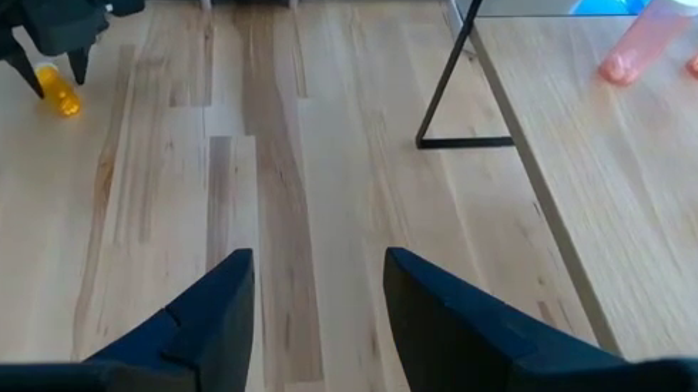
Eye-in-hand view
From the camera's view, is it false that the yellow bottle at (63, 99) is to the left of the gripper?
no
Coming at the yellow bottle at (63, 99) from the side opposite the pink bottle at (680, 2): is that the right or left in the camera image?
left
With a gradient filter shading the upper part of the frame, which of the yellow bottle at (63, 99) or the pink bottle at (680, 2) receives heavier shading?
the pink bottle
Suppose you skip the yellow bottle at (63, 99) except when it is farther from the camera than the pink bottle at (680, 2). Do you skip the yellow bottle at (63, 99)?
no
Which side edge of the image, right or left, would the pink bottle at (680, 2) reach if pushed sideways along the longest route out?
left
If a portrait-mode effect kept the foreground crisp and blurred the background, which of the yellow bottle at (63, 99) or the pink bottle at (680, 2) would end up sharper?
the pink bottle
